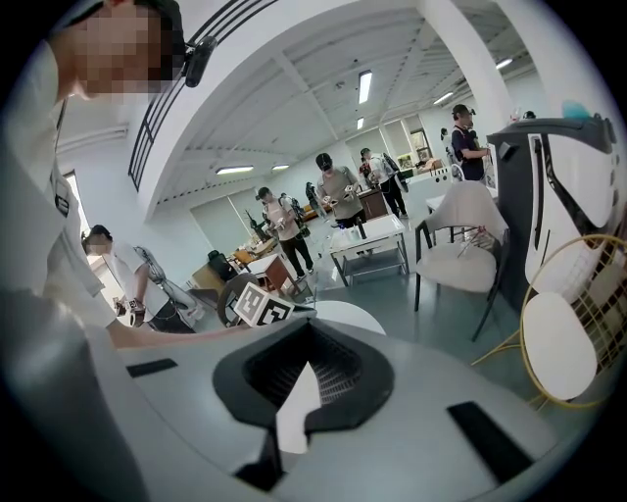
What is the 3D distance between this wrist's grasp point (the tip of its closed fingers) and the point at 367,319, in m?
0.412

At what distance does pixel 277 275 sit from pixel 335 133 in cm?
494.1

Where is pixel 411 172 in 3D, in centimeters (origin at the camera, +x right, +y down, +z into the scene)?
(397.4, -295.8, 486.1)

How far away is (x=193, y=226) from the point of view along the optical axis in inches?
136.19

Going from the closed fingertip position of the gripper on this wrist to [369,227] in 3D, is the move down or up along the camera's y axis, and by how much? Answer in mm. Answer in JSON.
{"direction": "up", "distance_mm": 236}

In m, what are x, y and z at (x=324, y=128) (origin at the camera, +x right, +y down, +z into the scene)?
(0.391, -3.575, 3.799)

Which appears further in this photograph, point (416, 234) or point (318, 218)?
point (318, 218)

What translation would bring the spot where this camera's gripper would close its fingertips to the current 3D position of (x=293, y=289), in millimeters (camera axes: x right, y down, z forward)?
(-277, 611, 2101)

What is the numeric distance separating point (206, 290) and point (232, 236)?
3.679 m

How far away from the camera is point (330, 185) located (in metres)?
1.741

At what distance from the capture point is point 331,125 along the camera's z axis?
11.511 feet

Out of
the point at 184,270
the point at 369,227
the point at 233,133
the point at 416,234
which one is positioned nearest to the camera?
the point at 416,234

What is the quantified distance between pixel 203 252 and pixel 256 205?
2846 millimetres

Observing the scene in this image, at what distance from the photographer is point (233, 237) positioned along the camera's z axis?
15.201 ft

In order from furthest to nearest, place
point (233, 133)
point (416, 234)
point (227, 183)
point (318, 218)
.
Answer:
1. point (318, 218)
2. point (227, 183)
3. point (233, 133)
4. point (416, 234)

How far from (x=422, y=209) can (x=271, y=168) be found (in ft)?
15.450

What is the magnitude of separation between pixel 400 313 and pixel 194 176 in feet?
14.830

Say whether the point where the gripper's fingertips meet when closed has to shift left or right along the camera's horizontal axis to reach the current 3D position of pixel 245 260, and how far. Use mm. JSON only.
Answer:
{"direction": "left", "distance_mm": 1818}

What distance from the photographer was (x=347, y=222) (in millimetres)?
1936

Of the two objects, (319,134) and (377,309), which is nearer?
(377,309)

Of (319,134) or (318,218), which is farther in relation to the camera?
(318,218)

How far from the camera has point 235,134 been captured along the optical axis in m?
2.194

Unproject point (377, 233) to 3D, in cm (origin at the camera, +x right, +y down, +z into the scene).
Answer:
(58.0, -11.2, 124.0)

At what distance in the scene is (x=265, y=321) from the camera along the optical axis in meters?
0.238

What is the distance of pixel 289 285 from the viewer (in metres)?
2.259

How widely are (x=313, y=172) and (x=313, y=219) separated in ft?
6.110

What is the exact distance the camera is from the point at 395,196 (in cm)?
262.5
